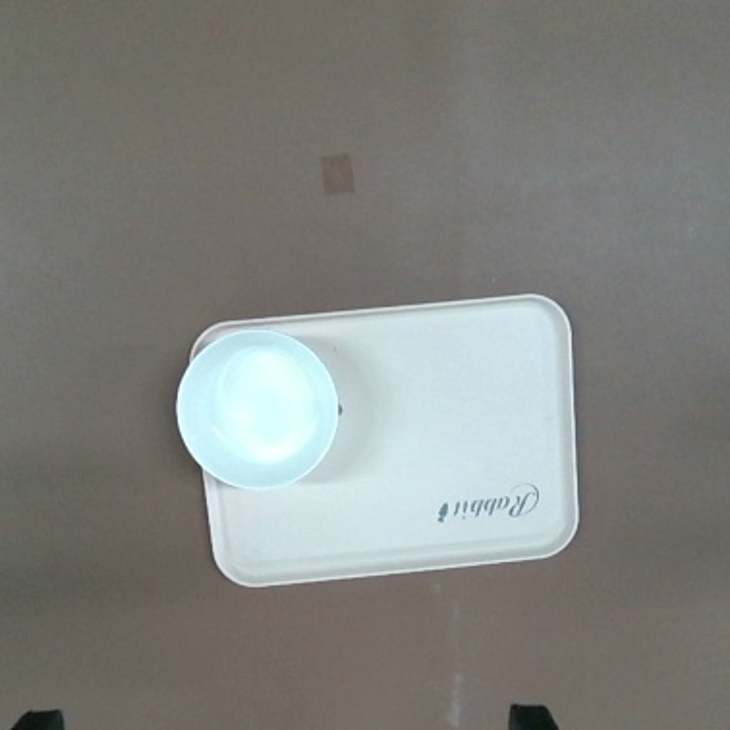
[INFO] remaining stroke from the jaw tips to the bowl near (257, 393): 429 mm.
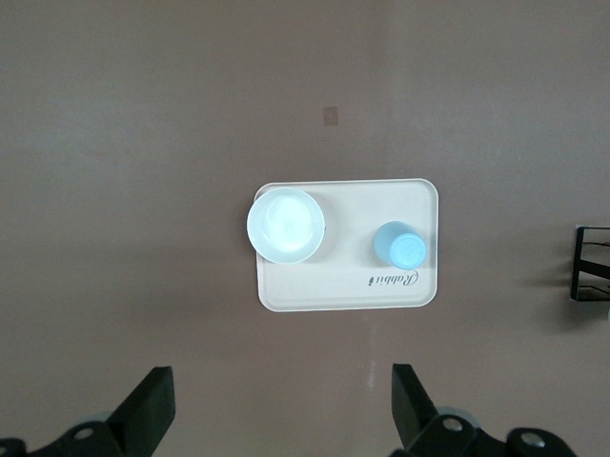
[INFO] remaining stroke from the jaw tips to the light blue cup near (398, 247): 378 mm.
